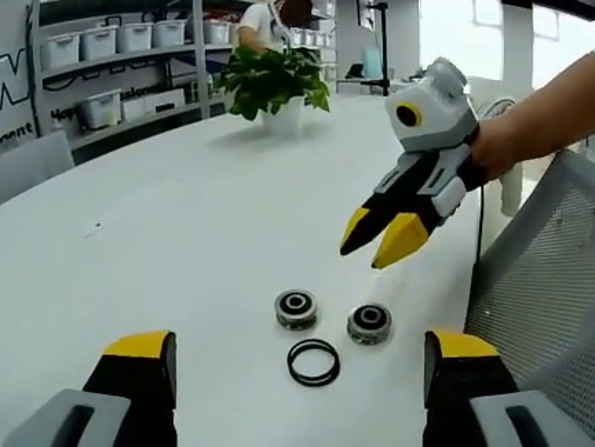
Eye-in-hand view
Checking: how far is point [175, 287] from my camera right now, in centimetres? about 33.2 centimetres
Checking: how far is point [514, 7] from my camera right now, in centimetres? about 301.6 centimetres
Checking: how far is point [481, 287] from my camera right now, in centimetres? about 32.0 centimetres
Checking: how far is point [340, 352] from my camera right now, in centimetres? about 24.9 centimetres
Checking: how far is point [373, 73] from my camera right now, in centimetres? about 192.2 centimetres
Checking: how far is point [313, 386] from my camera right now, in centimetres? about 22.0 centimetres
